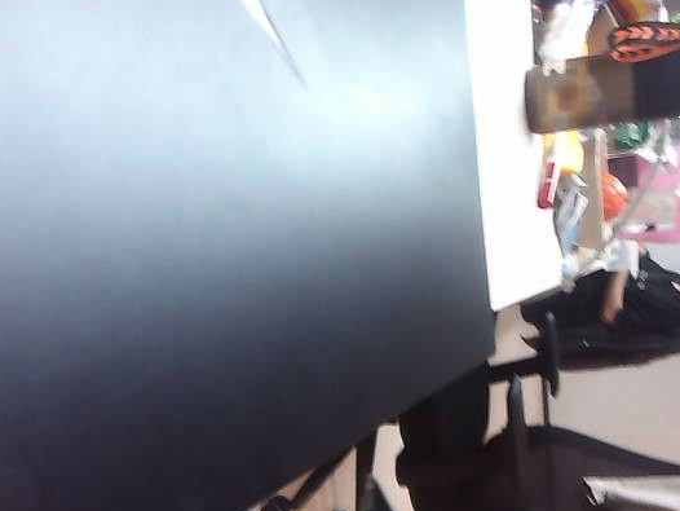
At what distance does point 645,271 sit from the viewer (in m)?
3.085

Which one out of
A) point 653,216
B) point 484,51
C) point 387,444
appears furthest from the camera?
point 387,444

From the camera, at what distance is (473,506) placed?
1.359 m

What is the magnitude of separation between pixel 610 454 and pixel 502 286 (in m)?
1.313

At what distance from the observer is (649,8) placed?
72.2cm

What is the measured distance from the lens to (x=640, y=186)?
3.085ft

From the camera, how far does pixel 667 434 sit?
3.193 m

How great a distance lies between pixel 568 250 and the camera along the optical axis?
82.4 centimetres

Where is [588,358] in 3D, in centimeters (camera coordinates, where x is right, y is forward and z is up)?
(131.8, 307.2, -54.8)

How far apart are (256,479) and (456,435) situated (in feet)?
4.729

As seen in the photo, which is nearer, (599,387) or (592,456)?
(592,456)

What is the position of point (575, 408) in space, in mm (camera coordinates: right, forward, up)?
(1412, 3472, -914)

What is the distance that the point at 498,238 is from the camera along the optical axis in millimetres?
455

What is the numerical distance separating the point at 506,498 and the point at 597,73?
1041 millimetres

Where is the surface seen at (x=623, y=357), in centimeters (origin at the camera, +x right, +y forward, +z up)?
(145.8, 297.5, -52.5)

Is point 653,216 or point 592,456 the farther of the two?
point 592,456

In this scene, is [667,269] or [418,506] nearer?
[418,506]

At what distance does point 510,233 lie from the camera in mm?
501

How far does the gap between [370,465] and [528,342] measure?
1.879 meters

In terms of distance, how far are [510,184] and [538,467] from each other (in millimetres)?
1187

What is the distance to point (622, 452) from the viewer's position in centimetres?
154.1

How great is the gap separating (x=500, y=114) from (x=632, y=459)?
1365 millimetres

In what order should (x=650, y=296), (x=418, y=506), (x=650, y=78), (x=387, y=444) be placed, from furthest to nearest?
(x=650, y=296)
(x=387, y=444)
(x=418, y=506)
(x=650, y=78)
